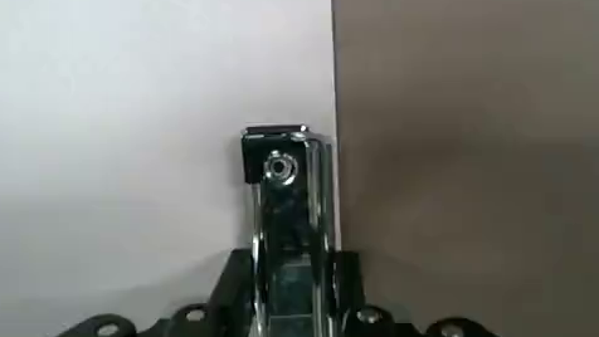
Please state the horizontal and vertical adjustment that aligns the gripper's axis with the metal clip near (290,218). 0.1 cm to the left, 2.3 cm up
